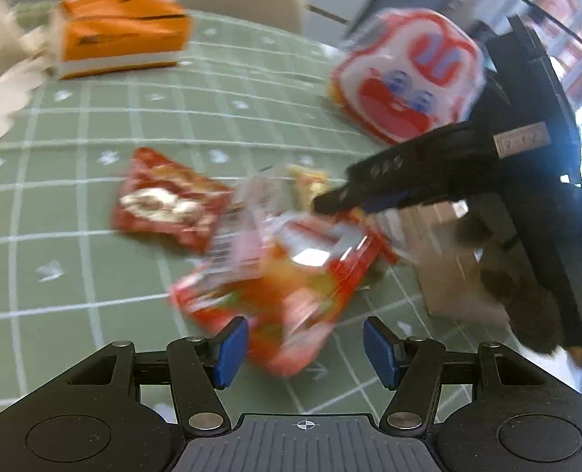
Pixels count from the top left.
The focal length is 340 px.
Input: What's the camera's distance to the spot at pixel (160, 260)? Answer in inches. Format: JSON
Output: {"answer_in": 8.0}
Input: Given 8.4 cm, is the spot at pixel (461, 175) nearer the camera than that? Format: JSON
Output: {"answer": false}
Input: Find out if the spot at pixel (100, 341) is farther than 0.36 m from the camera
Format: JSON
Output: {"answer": false}
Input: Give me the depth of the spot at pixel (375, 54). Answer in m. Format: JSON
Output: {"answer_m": 0.393}
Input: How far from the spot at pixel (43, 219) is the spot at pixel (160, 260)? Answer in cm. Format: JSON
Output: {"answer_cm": 8.7}
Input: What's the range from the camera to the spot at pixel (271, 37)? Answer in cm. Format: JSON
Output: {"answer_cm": 48.7}
